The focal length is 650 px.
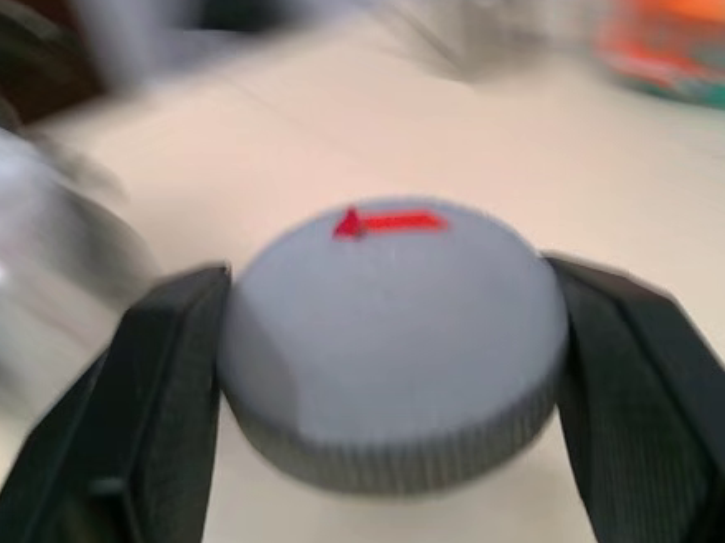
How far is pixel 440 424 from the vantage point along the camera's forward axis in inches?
3.01

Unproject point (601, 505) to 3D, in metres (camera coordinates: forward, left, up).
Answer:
(0.078, -0.028, -0.027)

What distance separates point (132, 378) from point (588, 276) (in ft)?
0.192

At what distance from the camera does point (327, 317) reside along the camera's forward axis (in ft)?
0.295

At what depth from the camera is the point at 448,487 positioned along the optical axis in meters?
0.080

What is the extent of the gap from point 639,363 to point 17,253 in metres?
0.135

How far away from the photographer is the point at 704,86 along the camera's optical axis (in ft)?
1.401

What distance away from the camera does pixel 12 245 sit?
0.148 m

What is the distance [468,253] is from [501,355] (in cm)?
2.0

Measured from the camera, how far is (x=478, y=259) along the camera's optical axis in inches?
3.80

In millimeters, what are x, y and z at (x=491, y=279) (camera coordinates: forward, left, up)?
(93, -18, -1)

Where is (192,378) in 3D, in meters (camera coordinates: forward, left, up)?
(0.076, 0.020, -0.012)

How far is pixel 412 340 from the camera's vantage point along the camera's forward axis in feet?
0.283

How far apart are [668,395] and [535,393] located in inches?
0.70

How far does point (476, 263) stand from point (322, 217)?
0.090ft

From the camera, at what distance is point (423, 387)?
0.081m

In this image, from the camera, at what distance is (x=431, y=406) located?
3.09 inches
